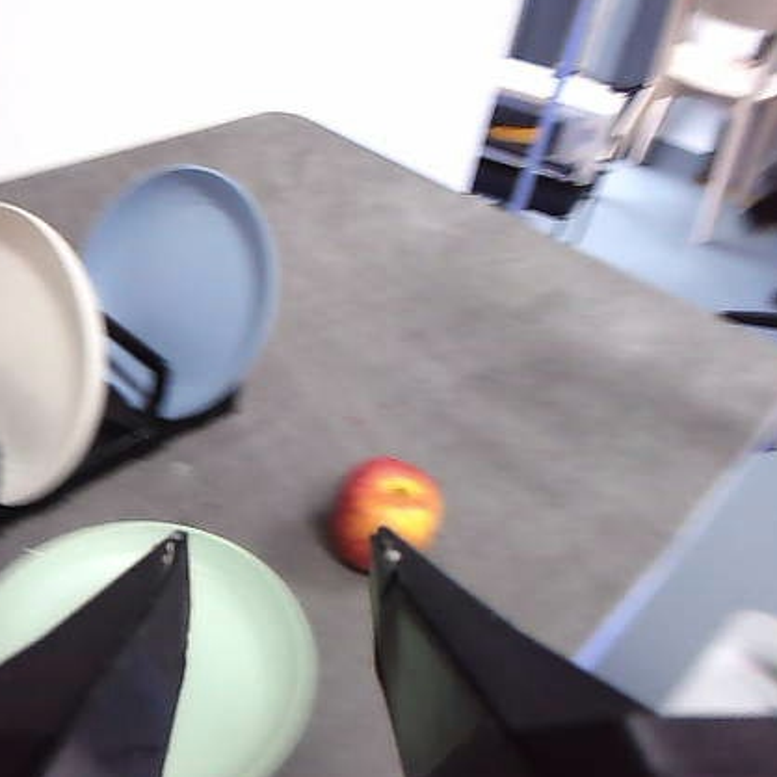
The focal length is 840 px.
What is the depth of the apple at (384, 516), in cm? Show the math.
Physical span ≈ 6.8 cm
Endpoints: (339, 498), (434, 536)
Span in the image = √((434 - 339)² + (536 - 498)²) = 102 px
Distance from the camera = focal length × physical span / span in the image = 840 × 6.8 / 102 = 56.0 cm
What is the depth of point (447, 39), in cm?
148.5
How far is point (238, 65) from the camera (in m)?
1.139
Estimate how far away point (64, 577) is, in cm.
53.8
